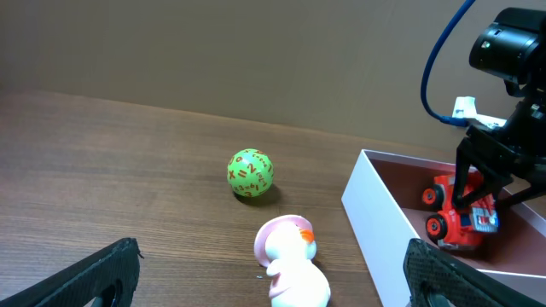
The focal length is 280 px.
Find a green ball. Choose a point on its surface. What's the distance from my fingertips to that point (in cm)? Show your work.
Where the fingertips would meet: at (271, 252), depth ≈ 9.5 cm
Green ball: at (251, 170), depth ≈ 35.2 cm
Forward = object depth - fingertip depth = 35.2 - 9.5 = 25.7 cm
Right of the fingertips ≈ -2.8 cm
Down from the fingertips ≈ -1.2 cm
Distance = √(forward² + right² + down²) = √(25.7² + (-2.8)² + (-1.2)²) = 25.9 cm
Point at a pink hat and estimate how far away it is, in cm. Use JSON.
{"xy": [293, 218], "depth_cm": 29.6}
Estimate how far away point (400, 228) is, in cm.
26.5
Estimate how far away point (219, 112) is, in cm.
59.8
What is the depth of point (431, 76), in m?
0.597
